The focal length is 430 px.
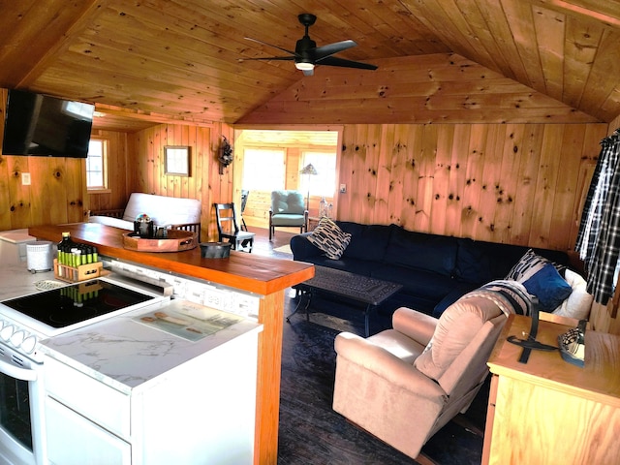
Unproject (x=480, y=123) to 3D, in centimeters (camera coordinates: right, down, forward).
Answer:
(180, -115, 448)

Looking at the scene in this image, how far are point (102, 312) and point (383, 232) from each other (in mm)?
3695

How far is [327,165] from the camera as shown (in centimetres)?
891

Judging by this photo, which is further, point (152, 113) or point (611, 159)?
point (152, 113)

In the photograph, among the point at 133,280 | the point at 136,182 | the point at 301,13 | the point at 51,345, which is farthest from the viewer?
the point at 136,182

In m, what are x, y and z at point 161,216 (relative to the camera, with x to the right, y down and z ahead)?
(-2.37, -0.26, 6.80)

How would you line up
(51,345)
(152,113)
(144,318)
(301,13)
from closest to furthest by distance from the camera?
(51,345) < (144,318) < (301,13) < (152,113)

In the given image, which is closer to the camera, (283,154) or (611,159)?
(611,159)

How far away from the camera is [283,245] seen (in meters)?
7.64

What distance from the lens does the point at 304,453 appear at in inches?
88.4

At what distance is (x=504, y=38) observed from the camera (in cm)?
262

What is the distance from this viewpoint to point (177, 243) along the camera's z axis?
6.73 feet

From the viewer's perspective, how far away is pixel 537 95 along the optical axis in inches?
164

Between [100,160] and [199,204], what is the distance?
214 centimetres

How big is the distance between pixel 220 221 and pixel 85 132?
2385 millimetres

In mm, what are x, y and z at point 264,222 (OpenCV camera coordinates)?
(-1022, -231, 9664)

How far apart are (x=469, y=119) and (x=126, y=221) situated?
528 centimetres

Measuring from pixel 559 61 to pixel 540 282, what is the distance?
1.47m

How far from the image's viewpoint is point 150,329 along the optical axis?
1625mm

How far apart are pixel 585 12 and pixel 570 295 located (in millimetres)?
2201

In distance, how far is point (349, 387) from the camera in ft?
8.07

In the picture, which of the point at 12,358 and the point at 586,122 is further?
the point at 586,122

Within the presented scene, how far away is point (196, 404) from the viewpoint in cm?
147
